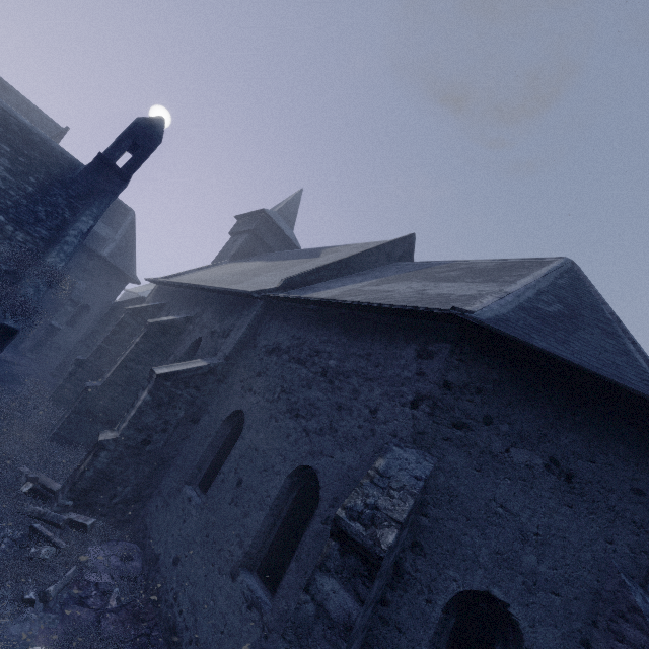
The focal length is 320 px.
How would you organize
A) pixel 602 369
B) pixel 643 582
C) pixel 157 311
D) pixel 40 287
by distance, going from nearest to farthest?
pixel 643 582 → pixel 602 369 → pixel 40 287 → pixel 157 311

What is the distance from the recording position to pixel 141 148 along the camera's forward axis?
46.3 ft

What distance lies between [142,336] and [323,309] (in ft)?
24.5

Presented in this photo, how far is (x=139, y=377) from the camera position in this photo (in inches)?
462

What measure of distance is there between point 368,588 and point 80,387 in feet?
50.9

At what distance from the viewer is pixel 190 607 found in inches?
223

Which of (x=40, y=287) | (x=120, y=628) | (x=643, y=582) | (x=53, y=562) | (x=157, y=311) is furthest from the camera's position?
(x=157, y=311)

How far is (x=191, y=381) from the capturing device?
28.4 ft

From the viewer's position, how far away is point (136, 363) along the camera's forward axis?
11.6 m

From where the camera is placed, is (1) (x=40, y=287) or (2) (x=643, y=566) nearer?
(2) (x=643, y=566)

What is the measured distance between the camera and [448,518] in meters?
4.51

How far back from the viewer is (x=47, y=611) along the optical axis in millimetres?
5395

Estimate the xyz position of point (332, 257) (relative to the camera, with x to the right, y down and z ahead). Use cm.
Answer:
(32, -284, 1366)

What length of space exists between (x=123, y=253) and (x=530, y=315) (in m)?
26.0

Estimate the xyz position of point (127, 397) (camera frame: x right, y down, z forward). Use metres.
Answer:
(-7.03, 2.58, 11.56)

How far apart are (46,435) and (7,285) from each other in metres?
4.86

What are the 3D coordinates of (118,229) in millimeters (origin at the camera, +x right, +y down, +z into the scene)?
(-14865, -6830, 23375)

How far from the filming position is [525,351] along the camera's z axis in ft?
16.3

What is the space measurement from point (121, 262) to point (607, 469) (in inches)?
1067

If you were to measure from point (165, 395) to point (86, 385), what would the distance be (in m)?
4.67

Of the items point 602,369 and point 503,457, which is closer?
point 503,457

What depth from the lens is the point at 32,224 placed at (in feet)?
33.4

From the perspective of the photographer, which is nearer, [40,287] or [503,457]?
[503,457]
